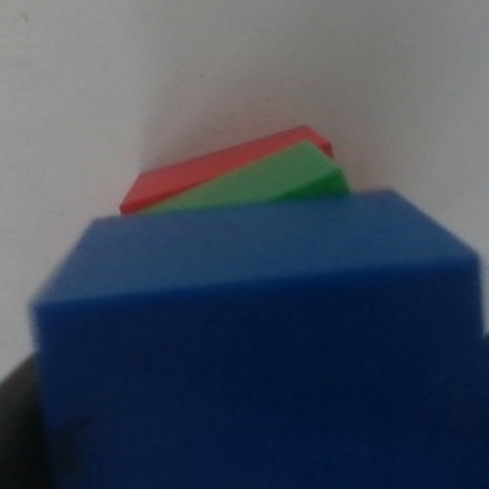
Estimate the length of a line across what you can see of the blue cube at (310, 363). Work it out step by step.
Physical span ≈ 5.4 cm
Opposite edges: (39, 376), (488, 356)
Apparent span = √((488 − 39)² + (376 − 356)²) = 449 px
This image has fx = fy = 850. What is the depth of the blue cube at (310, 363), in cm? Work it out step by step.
Distance from the camera = focal length × physical span / apparent span = 850 × 5.4 / 449 = 10.2 cm
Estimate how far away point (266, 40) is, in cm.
24.4
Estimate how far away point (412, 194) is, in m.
0.253
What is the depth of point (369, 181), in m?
0.252
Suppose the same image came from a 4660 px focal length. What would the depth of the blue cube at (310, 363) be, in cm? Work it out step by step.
Distance from the camera = focal length × physical span / apparent span = 4660 × 5.4 / 449 = 56.0 cm
